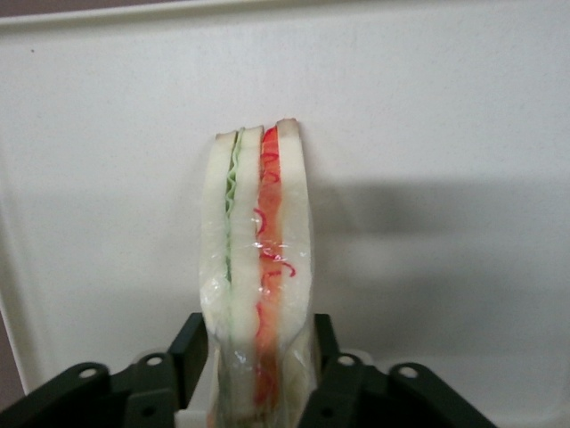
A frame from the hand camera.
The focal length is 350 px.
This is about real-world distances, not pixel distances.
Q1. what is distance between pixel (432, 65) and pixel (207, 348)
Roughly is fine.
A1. 182 millimetres

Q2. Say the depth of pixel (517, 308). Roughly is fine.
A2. 209 millimetres

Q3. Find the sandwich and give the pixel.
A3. (257, 259)

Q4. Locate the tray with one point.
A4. (445, 133)

